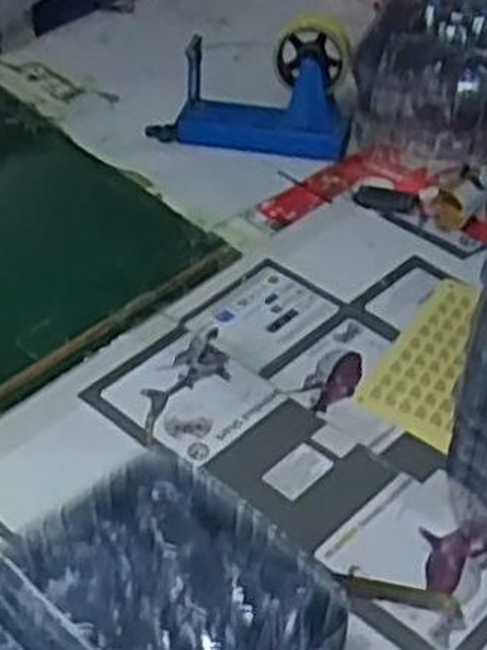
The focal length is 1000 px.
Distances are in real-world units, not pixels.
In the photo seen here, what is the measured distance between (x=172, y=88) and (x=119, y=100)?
2.71 inches

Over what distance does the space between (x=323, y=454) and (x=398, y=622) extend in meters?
0.169

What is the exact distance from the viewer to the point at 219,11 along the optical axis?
147.0 centimetres

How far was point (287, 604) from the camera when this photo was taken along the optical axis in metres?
0.659

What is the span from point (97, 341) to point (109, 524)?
0.262 meters

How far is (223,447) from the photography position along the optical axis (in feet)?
2.877

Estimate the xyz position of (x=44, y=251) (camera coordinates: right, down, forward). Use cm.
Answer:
(-21.5, -7.9, 107.8)

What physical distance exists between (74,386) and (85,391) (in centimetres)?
1.1

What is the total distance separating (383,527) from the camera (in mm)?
821

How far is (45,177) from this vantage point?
3.830 ft

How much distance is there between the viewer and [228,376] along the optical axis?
36.90 inches

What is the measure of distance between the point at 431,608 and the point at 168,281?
1.459 feet

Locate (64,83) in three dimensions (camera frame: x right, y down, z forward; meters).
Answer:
(-0.233, -0.311, 1.311)

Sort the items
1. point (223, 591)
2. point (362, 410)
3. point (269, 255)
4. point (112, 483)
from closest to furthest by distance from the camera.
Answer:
point (223, 591) → point (112, 483) → point (362, 410) → point (269, 255)

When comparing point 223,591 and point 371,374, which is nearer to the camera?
point 223,591

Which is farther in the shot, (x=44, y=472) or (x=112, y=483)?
(x=44, y=472)

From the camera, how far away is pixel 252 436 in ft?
2.903

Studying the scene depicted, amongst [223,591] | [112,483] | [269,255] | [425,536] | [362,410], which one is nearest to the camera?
[223,591]

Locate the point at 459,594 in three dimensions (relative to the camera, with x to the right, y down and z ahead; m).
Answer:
(0.164, 0.207, 0.761)

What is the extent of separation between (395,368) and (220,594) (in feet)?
1.191

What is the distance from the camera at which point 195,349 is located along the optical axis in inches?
38.06

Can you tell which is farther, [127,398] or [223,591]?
[127,398]

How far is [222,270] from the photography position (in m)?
1.052
